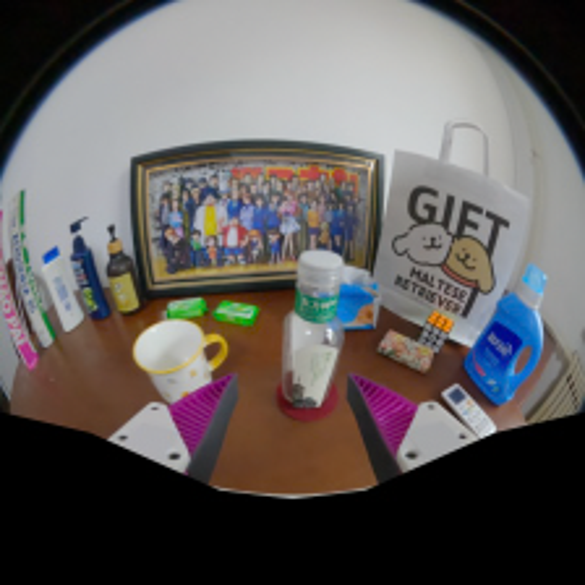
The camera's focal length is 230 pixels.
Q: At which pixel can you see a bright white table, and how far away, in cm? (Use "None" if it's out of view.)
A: None
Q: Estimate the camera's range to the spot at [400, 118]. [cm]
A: 46 cm
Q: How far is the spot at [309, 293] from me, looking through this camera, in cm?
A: 19 cm
